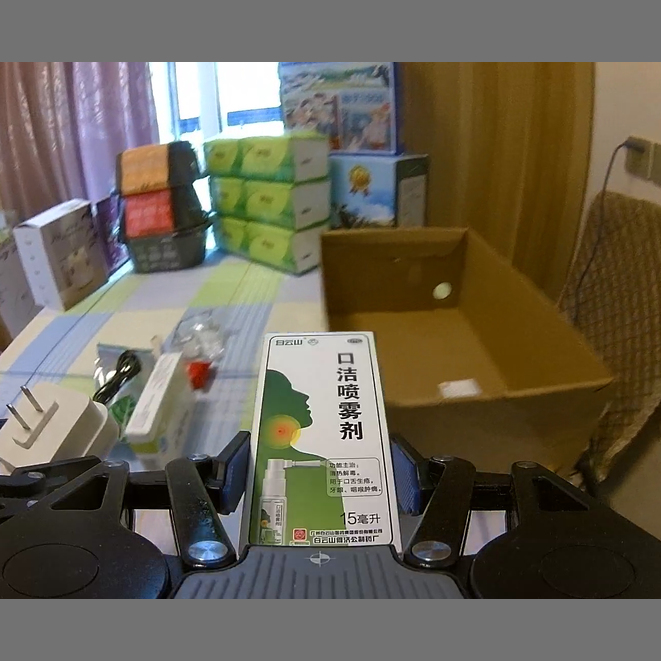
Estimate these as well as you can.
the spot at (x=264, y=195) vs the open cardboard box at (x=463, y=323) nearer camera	The open cardboard box at (x=463, y=323)
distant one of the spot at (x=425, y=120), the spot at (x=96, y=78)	The spot at (x=96, y=78)
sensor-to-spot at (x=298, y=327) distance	54.4 centimeters
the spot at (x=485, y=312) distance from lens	47.0 centimeters
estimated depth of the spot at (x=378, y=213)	65.2 centimeters
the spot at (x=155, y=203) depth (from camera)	65.1 centimeters
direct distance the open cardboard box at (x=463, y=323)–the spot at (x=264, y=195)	39.9 centimeters
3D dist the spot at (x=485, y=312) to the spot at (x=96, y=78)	177.3 centimeters
